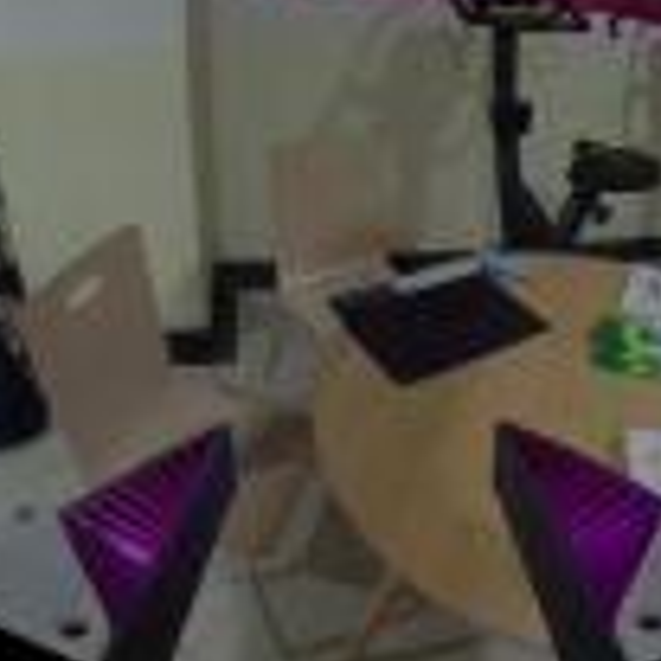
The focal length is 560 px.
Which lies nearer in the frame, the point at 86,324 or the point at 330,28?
the point at 86,324

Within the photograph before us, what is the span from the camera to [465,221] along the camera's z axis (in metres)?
2.54

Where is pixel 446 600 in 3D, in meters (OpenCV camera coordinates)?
(0.119, 0.303, 0.559)

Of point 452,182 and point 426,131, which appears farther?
point 452,182

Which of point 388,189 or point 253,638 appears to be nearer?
point 253,638

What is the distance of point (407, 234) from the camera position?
8.348 ft

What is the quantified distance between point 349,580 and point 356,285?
0.91 meters

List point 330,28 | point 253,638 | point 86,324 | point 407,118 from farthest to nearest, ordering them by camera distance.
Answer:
point 407,118
point 330,28
point 253,638
point 86,324

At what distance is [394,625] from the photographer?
1222 millimetres

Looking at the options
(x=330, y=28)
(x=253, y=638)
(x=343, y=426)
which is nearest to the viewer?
(x=343, y=426)

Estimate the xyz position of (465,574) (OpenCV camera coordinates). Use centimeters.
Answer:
(14.5, 28.3, 58.2)

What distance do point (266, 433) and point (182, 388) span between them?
256 mm

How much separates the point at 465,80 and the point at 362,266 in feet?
3.21

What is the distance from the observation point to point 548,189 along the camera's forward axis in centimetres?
247.5

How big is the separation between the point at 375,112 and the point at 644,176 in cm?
122.8

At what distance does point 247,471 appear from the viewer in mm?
1137

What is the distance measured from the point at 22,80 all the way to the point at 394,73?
1442 mm

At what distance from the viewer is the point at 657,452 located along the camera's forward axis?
68.0 centimetres

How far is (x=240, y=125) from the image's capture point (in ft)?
7.07

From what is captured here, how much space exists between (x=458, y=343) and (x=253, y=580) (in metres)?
0.85

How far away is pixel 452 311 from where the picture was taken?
3.229 ft

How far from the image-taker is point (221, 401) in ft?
4.29

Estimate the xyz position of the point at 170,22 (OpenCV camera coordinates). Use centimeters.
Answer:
(-48.3, -86.6, 140.3)
